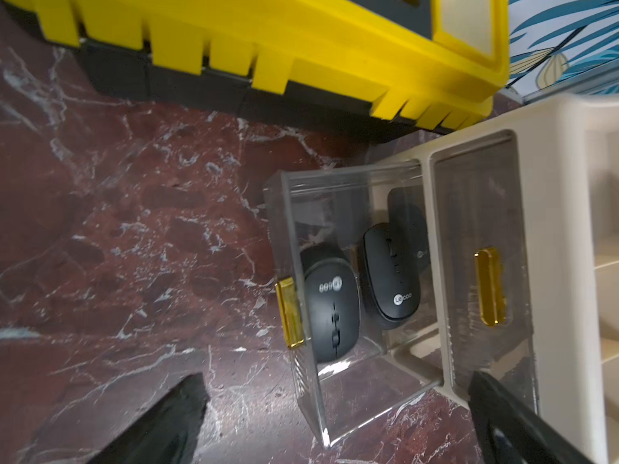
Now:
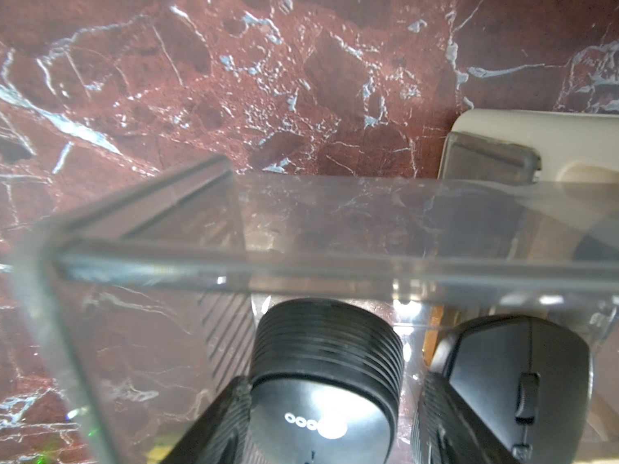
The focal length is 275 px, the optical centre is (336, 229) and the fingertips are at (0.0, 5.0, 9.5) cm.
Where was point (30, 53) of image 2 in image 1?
out of view
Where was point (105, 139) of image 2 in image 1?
[27, 331]
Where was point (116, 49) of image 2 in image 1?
[34, 271]
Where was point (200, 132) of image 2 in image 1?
[104, 296]
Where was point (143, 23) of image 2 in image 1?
[54, 251]
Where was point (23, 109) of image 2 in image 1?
out of view
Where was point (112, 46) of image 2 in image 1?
[31, 271]
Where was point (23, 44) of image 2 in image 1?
out of view
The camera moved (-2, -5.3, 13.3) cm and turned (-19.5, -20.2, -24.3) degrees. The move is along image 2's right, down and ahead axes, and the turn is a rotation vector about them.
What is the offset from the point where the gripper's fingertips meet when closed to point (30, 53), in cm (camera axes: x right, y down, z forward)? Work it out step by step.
Match in image 1: out of view, so can't triangulate
Depth ~ 13.2 cm
Right of the camera ~ -14.8 cm
Down from the camera ~ -8.0 cm
Offset = (right, down, depth) - fingertips = (-14.8, -8.0, 13.2) - (0.0, 5.0, 9.5) = (-14.8, -13.0, 3.7) cm
Is that point where the fingertips would close? no
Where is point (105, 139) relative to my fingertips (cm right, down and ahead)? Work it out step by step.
Match in image 1: (27, 331)
Lens distortion: small
With the camera's turn undone = (27, 331) rotated by (19.5, 20.2, 24.3) degrees = (193, 138)
Disparity in x = 193 - 105 = 88 px
Pixels from centre = 193 - 336 = -143 px
Depth = (focal length * move right - pixels from centre * move ahead) / disparity = (275 * (-2) - (-143) * 13.3) / 88 = (-550 - (-1901.9)) / 88 = 1351.9 / 88 = 15.4 cm
Right of the camera ~ -13.0 cm
Down from the camera ~ -4.7 cm
Offset = (right, down, depth) - fingertips = (-13.0, -4.7, 15.4) - (0.0, 5.0, 9.5) = (-13.0, -9.7, 5.9) cm
Is that point where the fingertips would close? no
